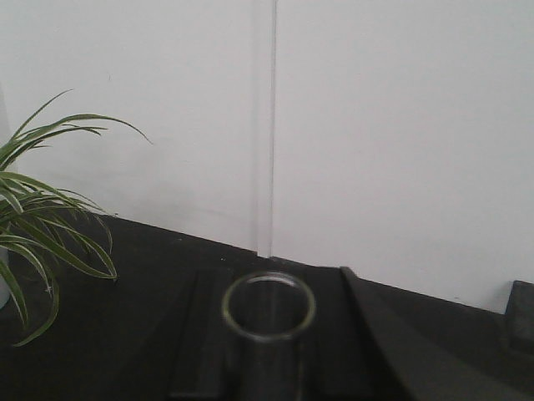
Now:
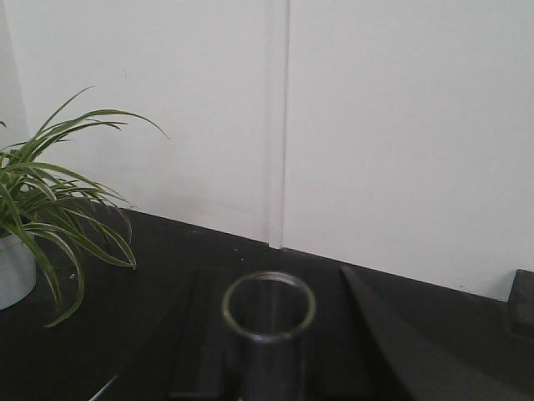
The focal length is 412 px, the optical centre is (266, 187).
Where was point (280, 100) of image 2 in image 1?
[267, 103]
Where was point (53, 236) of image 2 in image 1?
[23, 250]
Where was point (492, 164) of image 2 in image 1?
[488, 170]
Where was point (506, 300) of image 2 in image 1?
[502, 312]
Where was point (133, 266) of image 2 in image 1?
[114, 278]
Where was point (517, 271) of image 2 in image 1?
[515, 282]
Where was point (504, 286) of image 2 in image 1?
[501, 298]
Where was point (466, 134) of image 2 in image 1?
[461, 138]
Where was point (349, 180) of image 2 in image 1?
[339, 186]
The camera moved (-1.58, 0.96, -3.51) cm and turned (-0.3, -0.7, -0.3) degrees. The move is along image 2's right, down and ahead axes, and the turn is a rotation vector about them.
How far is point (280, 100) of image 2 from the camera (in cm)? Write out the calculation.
Match in image 1: (267, 103)
Lens distortion: small
With the camera's turn undone = (267, 103) rotated by (0.3, 0.7, 0.3) degrees = (272, 101)
Shift in x = 272 - 280 = -8 px, too small to triangulate
Estimated depth: about 77.2 cm
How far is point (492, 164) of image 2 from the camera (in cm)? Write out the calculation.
Match in image 1: (488, 170)
Lens distortion: small
With the camera's turn undone = (488, 170) rotated by (0.3, 0.7, 0.3) degrees = (495, 169)
Shift in y = 169 - 164 = 5 px, too small to triangulate
Estimated depth: about 65.5 cm
